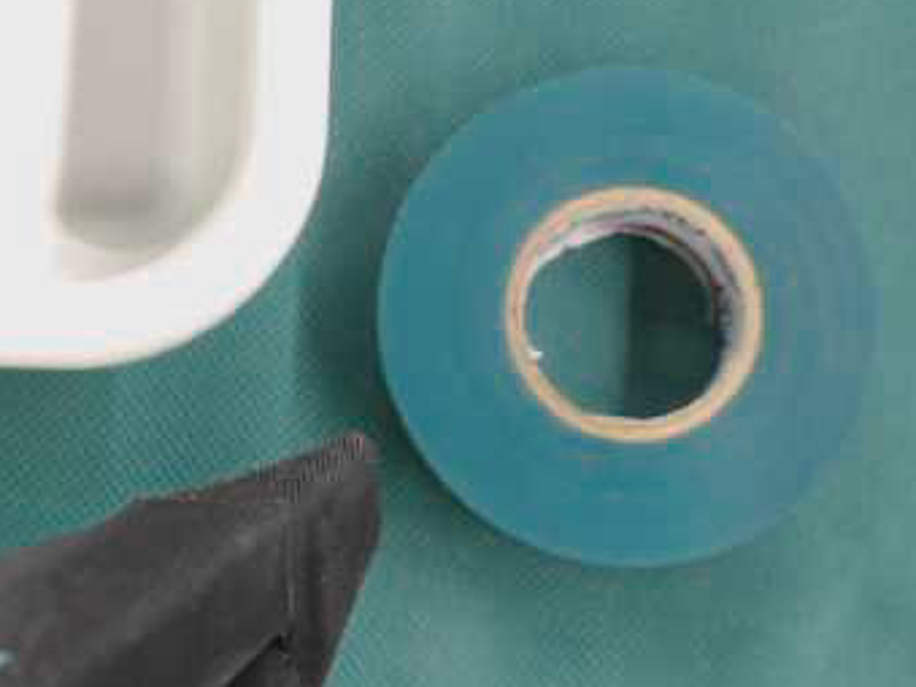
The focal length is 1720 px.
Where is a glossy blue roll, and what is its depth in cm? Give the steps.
Location: (598, 499)
Edge pixels: (625, 71), (625, 563)
Apparent size = 563 - 71 = 492 px
Actual size ≈ 7.1 cm
Distance = focal length · actual size / apparent size = 1720 · 7.1 / 492 = 24.8 cm
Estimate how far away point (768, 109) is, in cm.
27.0
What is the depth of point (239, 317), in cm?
25.7
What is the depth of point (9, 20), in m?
0.26
